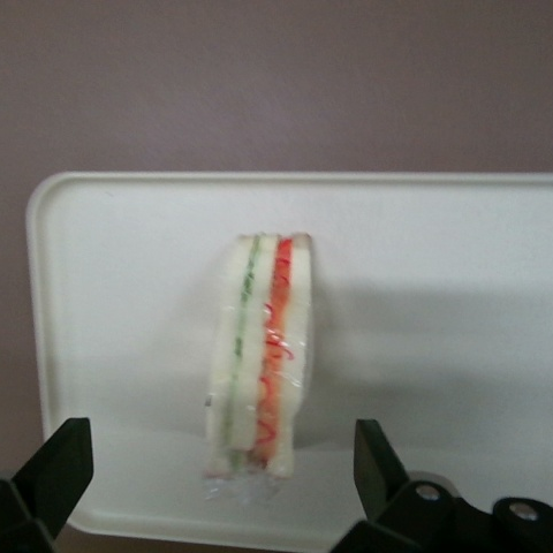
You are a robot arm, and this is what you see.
The sandwich at x=264, y=353 sits 0.237 meters from the camera.
The alignment correction needed for the sandwich at x=264, y=353 in the gripper's own frame is 0.015 meters right and 0.003 meters up.
To line the gripper up with the cream tray at x=466, y=346, it needs to move 0.147 meters right.
The along-axis distance from the fingertips to the cream tray at x=466, y=346 works out to 0.125 meters.
